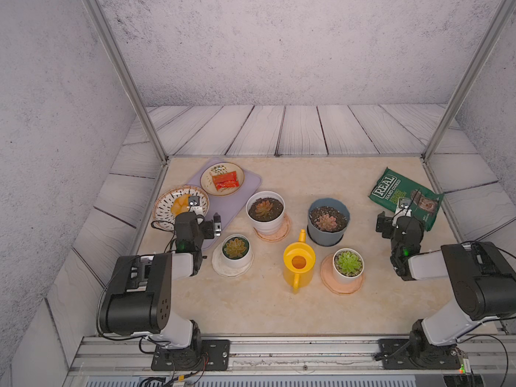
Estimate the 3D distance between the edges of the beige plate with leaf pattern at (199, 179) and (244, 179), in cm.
18.4
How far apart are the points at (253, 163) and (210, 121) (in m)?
0.254
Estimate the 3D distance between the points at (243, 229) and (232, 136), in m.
0.416
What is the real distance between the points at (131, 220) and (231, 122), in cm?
52.7
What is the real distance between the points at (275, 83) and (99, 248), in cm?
78.3
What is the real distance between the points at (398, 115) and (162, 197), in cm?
97.3
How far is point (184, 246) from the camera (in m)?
0.740
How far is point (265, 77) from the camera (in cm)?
99.7
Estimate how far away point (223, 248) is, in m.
0.879
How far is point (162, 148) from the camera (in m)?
1.226
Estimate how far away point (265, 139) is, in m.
1.197
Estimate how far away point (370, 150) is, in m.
1.253
